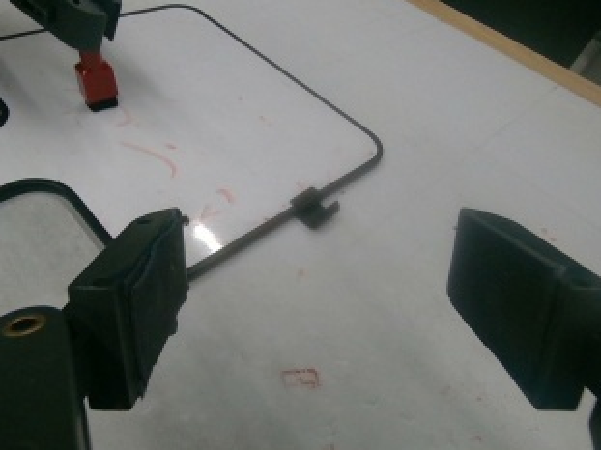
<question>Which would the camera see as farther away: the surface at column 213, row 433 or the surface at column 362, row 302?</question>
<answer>surface at column 362, row 302</answer>
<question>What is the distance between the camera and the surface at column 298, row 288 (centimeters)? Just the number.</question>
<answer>17.8</answer>
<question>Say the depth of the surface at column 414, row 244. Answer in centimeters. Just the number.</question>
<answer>20.9</answer>
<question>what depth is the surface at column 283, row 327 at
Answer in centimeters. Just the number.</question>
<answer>16.5</answer>
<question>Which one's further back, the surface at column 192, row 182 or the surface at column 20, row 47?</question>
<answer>surface at column 20, row 47</answer>
